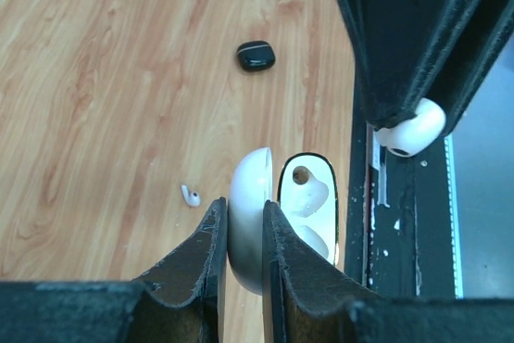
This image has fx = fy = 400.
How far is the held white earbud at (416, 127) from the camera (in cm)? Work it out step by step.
True size ≈ 1.9 cm
Edge pixels: (388, 149), (442, 109)
Size in the image = sqrt((442 - 388)^2 + (149 - 109)^2) = 67 px
Distance = focal length * true size / size in the image = 400 * 1.9 / 67 = 11.3 cm
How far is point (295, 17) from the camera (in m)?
0.636
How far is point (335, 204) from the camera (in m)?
0.153
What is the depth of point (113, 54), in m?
0.541
